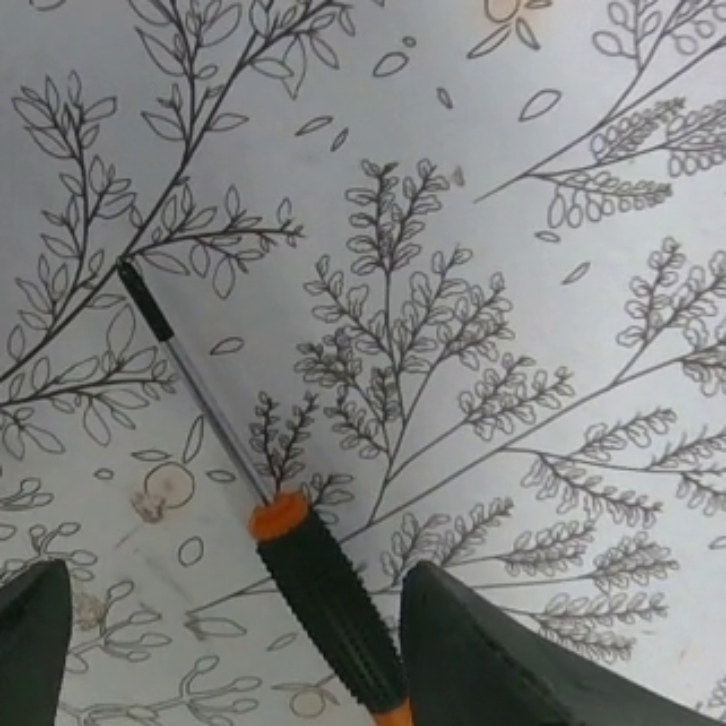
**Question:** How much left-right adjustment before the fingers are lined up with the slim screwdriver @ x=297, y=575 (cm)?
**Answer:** Right by 1.1 cm.

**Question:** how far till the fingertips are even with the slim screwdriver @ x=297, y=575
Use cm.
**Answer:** 0.5 cm.

